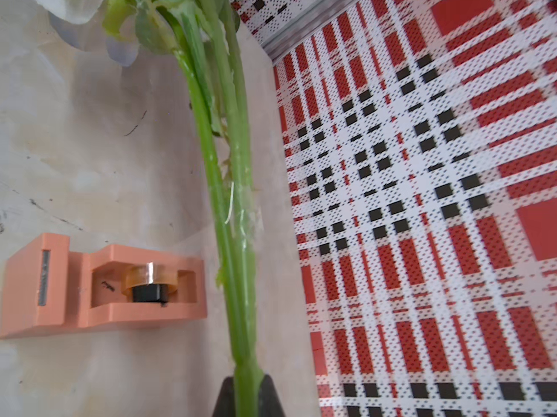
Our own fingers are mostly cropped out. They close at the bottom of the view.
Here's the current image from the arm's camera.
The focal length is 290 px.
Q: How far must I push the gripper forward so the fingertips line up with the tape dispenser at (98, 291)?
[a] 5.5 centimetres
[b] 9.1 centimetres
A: b
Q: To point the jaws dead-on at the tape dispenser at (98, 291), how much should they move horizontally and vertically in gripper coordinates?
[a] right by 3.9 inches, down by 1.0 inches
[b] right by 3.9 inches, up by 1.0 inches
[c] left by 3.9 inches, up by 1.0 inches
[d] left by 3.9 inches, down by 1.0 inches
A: d
